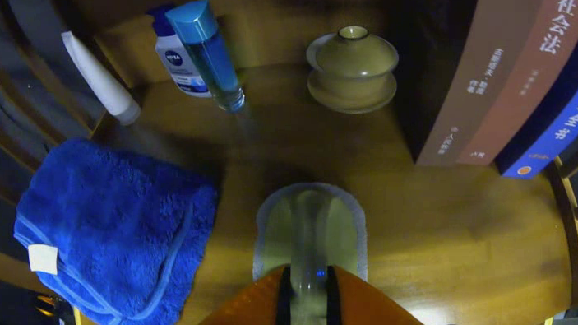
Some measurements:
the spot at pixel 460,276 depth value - 6 in
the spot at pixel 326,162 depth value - 9 in
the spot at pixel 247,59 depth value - 12 in
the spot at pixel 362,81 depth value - 8 in
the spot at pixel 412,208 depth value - 8 in
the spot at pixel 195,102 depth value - 12 in
